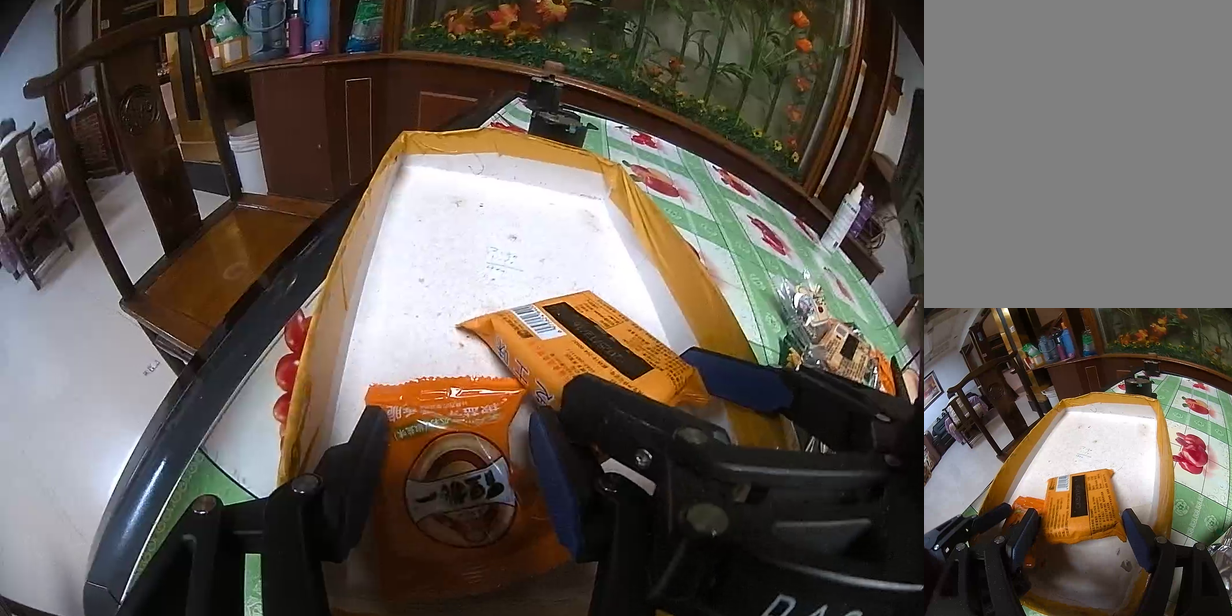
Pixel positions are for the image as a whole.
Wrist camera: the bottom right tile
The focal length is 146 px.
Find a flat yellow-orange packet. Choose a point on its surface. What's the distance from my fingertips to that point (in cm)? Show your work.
Where the fingertips would meet: at (1080, 511), depth ≈ 12.9 cm
Flat yellow-orange packet: at (1081, 502), depth ≈ 12.9 cm
Ahead = object depth - fingertip depth = 12.9 - 12.9 = 0.0 cm
Right of the fingertips ≈ 0.1 cm
Down from the fingertips ≈ -0.9 cm
Distance = sqrt(ahead^2 + right^2 + down^2) = sqrt(0.0^2 + 0.1^2 + (-0.9)^2) = 0.9 cm
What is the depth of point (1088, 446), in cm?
21.9
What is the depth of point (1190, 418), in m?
0.22
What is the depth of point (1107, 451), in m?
0.21
